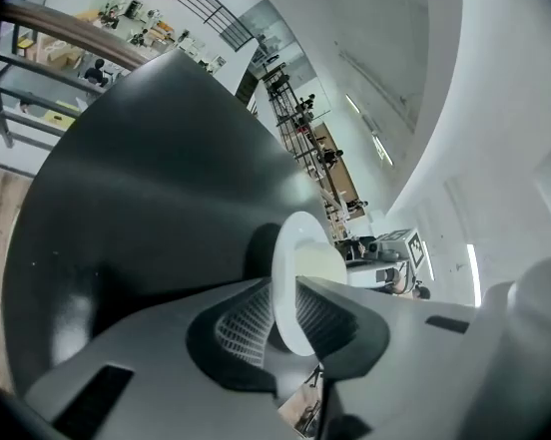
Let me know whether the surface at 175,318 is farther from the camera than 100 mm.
no
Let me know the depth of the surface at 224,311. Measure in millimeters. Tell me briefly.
Looking through the camera, the surface at 224,311 is about 72 mm away.
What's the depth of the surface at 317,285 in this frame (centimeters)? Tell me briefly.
The estimated depth of the surface at 317,285 from the camera is 9.8 cm.
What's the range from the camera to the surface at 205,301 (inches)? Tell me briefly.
The surface at 205,301 lies at roughly 3.1 in from the camera.
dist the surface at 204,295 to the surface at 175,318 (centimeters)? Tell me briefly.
The distance from the surface at 204,295 to the surface at 175,318 is 2.6 cm.
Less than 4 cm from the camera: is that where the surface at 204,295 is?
no
